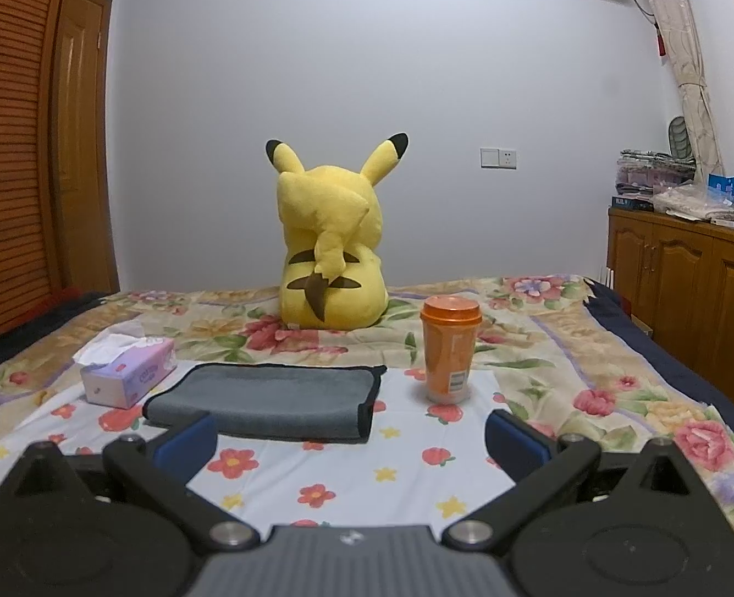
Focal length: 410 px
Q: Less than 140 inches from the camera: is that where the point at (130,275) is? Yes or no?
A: Yes
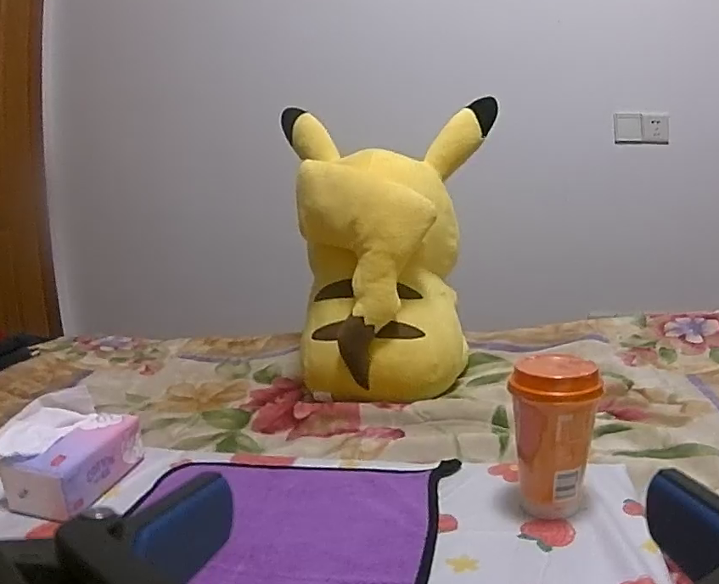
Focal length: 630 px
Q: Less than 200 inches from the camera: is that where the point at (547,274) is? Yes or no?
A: Yes
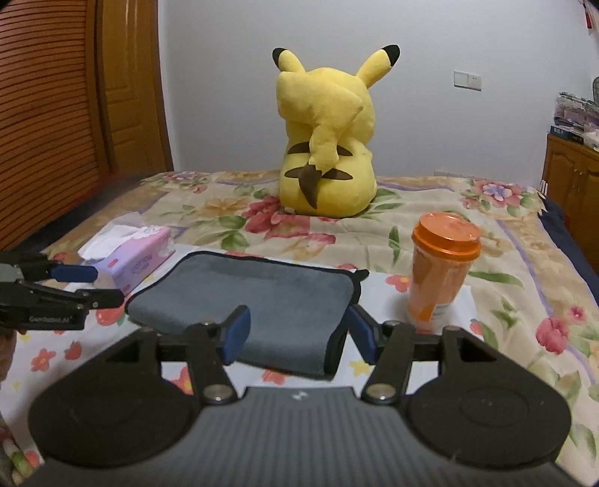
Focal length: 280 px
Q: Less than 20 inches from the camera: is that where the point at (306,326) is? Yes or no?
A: Yes
